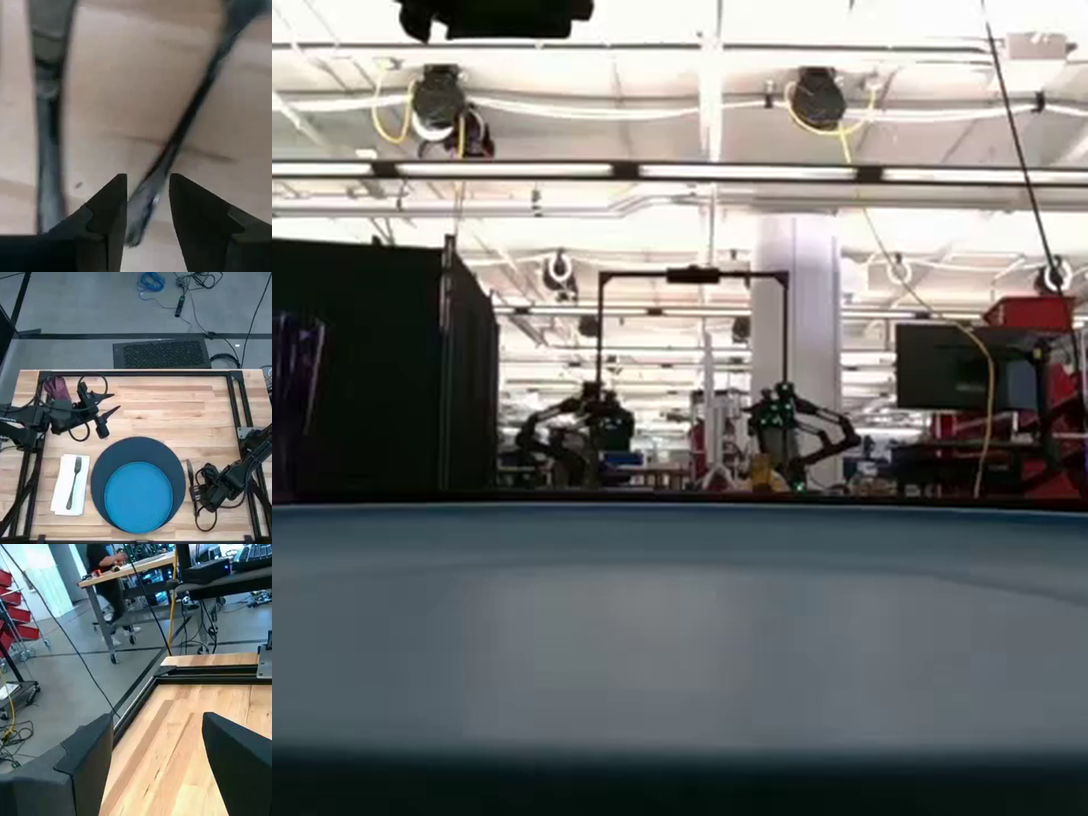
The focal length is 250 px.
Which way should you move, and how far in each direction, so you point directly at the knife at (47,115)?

1.8 inches left and 1.1 inches up

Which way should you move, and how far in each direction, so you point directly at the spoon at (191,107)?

0.7 inches right and 1.3 inches up

